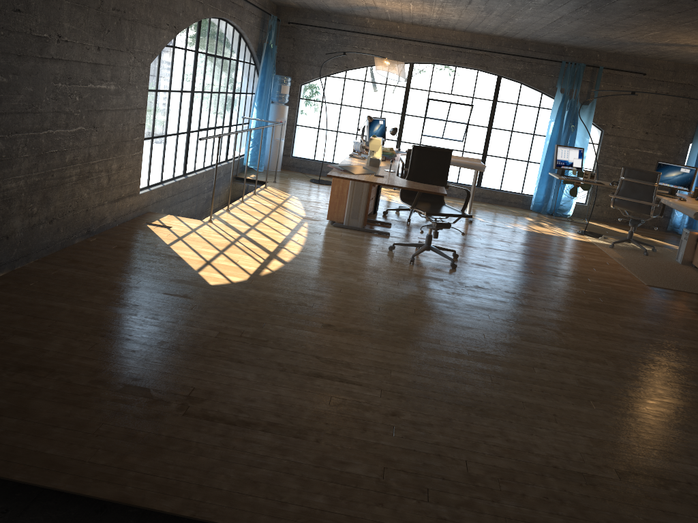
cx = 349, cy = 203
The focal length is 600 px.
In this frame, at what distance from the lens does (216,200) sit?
7851mm

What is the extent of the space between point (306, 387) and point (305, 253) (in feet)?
7.56

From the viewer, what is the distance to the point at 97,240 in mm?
4655

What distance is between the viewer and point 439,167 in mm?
5691

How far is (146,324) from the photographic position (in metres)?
3.31

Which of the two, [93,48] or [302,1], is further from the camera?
[302,1]

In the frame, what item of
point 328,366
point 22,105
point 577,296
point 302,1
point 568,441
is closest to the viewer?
point 568,441

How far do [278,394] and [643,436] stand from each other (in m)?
1.77

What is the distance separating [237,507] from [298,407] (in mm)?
701

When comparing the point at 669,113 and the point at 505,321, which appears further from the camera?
the point at 669,113

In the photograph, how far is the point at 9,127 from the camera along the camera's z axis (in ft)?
11.6

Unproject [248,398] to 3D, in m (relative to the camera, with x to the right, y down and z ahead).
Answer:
(-0.45, 0.88, 2.72)

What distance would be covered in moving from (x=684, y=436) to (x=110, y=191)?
427 cm

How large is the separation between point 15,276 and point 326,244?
8.57 ft

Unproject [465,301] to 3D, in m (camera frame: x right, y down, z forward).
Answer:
(0.87, 0.74, 4.53)

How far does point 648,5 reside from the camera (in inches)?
205

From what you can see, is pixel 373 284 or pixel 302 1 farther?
pixel 302 1

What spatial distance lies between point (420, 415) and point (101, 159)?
10.6 ft

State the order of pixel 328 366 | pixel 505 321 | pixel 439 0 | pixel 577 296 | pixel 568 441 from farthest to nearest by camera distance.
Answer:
pixel 439 0
pixel 577 296
pixel 505 321
pixel 328 366
pixel 568 441

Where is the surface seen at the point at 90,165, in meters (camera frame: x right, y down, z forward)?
(-1.94, -0.28, 4.52)

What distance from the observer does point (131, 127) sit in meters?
5.08

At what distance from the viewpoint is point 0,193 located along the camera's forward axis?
3549mm

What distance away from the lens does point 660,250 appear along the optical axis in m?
7.65
